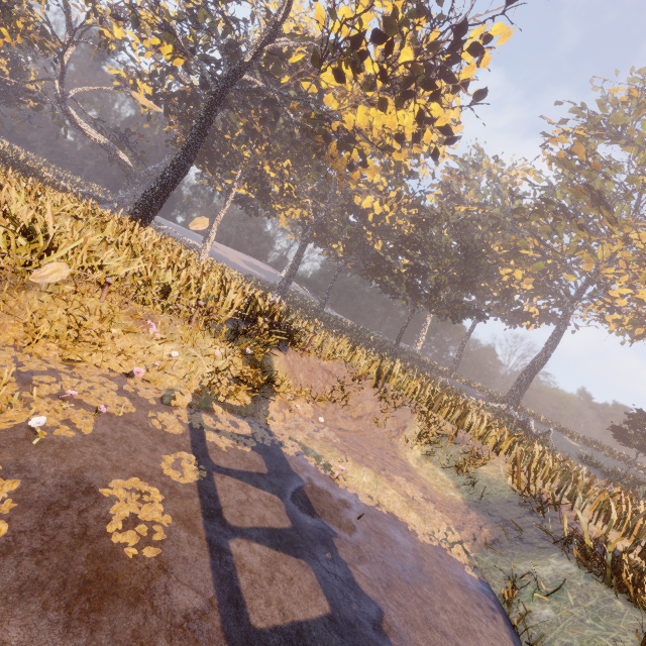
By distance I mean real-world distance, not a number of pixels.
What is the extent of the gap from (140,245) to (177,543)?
11463mm

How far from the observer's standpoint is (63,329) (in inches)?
244

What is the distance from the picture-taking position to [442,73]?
16.9 meters

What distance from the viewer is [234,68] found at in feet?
58.7

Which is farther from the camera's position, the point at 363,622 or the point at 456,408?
the point at 456,408

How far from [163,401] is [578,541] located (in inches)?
364

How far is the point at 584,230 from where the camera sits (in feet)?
90.9

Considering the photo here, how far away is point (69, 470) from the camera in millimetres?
3656

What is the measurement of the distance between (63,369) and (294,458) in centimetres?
458

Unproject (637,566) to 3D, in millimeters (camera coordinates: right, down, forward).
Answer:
(5856, 4540, 6016)

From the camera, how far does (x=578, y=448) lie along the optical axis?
32.3 metres

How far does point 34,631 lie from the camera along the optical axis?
226 cm

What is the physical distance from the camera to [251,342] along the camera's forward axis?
9.29m

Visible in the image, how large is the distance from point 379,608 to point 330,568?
2.42 feet

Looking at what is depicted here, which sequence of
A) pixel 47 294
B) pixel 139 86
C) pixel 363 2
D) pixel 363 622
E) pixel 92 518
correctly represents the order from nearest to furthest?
pixel 92 518 < pixel 363 622 < pixel 47 294 < pixel 363 2 < pixel 139 86

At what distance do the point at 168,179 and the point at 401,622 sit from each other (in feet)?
65.7

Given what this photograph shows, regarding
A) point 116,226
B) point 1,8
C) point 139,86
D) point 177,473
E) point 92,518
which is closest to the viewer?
point 92,518

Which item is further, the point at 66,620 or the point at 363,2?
the point at 363,2

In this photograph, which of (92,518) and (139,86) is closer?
(92,518)

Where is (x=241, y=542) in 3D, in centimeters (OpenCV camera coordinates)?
(-100, 271, 399)

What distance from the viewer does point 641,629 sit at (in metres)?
4.76

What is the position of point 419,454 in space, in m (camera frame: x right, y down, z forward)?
(3.15, 4.31, 10.56)

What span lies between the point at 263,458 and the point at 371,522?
2.37 m
